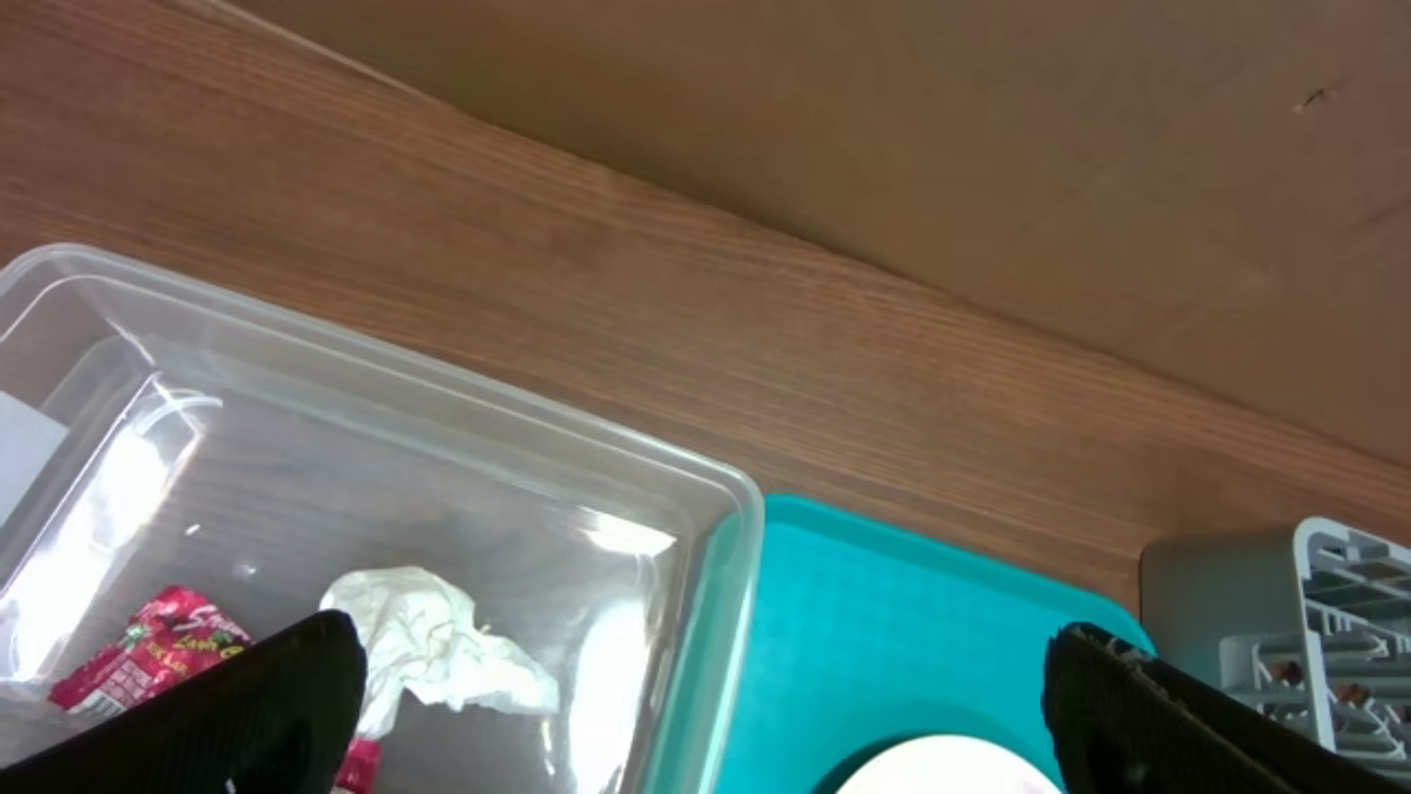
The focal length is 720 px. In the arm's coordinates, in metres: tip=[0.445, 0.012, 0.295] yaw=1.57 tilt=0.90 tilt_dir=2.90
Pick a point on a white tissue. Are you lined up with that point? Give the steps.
White tissue: at (433, 658)
Going straight down, the gripper lands at: (537, 691)
Error right in the image ~ -0.049 m
Error up in the image ~ 0.012 m
Image right, in the arm's axes = (cos(yaw), sin(yaw)) = (cos(1.57), sin(1.57)) = (0.001, 1.000)
Image up, in the arm's axes = (-sin(yaw), cos(yaw)) = (-1.000, 0.001)
Move = error right * image right + error up * image up = -0.049 * (0.001, 1.000) + 0.012 * (-1.000, 0.001) = (-0.012, -0.049) m
Target = tip + move = (0.445, 0.012) + (-0.012, -0.049) = (0.433, -0.037) m
Length of the move = sqrt((-0.012)**2 + (-0.049)**2) = 0.050 m
Lined up (within 0.02 m)? 0.050 >= 0.02, so no
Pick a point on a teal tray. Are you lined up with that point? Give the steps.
Teal tray: at (905, 627)
Going straight down, the gripper lands at: (537, 691)
Error right in the image ~ 0.212 m
Error up in the image ~ 0.038 m
Image right, in the arm's axes = (cos(yaw), sin(yaw)) = (cos(1.57), sin(1.57)) = (0.001, 1.000)
Image up, in the arm's axes = (-sin(yaw), cos(yaw)) = (-1.000, 0.001)
Move = error right * image right + error up * image up = 0.212 * (0.001, 1.000) + 0.038 * (-1.000, 0.001) = (-0.038, 0.212) m
Target = tip + move = (0.445, 0.012) + (-0.038, 0.212) = (0.407, 0.224) m
Length of the move = sqrt((-0.038)**2 + 0.212**2) = 0.215 m
Lined up (within 0.02 m)? 0.215 >= 0.02, so no
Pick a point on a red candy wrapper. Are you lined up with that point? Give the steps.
Red candy wrapper: at (184, 638)
Going straight down, the gripper lands at: (537, 691)
Error right in the image ~ -0.152 m
Error up in the image ~ 0.018 m
Image right, in the arm's axes = (cos(yaw), sin(yaw)) = (cos(1.57), sin(1.57)) = (0.001, 1.000)
Image up, in the arm's axes = (-sin(yaw), cos(yaw)) = (-1.000, 0.001)
Move = error right * image right + error up * image up = -0.152 * (0.001, 1.000) + 0.018 * (-1.000, 0.001) = (-0.018, -0.152) m
Target = tip + move = (0.445, 0.012) + (-0.018, -0.152) = (0.427, -0.140) m
Length of the move = sqrt((-0.018)**2 + (-0.152)**2) = 0.153 m
Lined up (within 0.02 m)? 0.153 >= 0.02, so no
